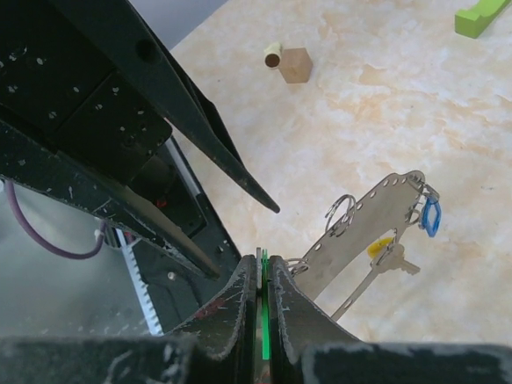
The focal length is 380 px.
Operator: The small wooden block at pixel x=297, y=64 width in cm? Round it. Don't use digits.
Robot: Four centimetres
